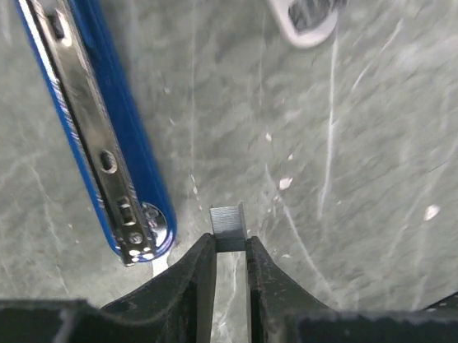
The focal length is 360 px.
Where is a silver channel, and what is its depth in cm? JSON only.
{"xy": [49, 18], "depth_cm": 13.4}
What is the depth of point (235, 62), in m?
0.18
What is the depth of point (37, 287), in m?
0.19
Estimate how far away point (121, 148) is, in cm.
16.8
